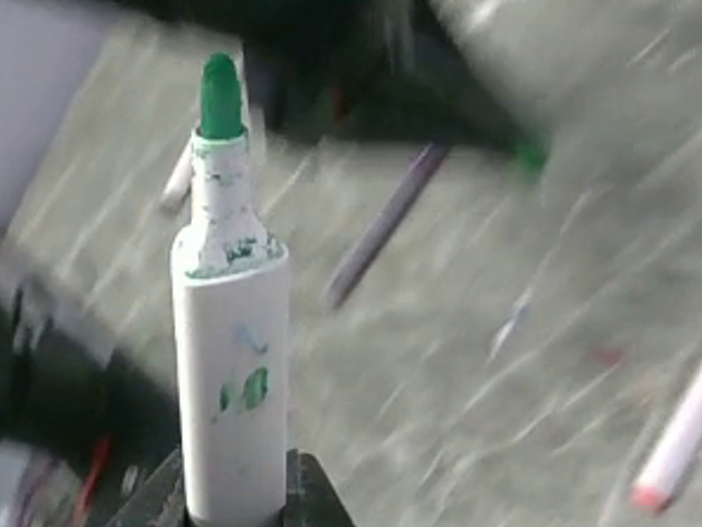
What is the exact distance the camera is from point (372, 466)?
43.1 centimetres

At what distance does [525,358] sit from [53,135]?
555 mm

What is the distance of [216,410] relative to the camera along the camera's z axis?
105 millimetres

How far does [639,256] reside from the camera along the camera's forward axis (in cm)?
38.5

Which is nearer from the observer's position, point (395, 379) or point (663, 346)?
point (663, 346)

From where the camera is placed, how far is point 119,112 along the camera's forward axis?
0.711 meters

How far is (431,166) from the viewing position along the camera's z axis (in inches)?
18.76

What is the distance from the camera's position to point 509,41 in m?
0.477

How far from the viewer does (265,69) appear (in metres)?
0.323

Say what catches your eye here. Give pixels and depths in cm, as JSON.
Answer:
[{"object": "white pen", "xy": [230, 379], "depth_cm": 10.4}]

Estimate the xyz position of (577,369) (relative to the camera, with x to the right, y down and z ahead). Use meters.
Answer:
(0.092, 0.044, 0.383)

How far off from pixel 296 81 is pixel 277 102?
0.012 meters

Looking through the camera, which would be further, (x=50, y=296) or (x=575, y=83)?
(x=50, y=296)

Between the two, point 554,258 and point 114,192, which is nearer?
point 554,258

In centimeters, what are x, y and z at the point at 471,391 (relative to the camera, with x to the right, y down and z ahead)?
(5.3, 5.7, 41.2)

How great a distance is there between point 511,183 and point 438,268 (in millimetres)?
51

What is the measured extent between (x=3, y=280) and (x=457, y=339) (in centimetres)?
45.4

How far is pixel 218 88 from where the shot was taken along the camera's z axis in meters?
0.091
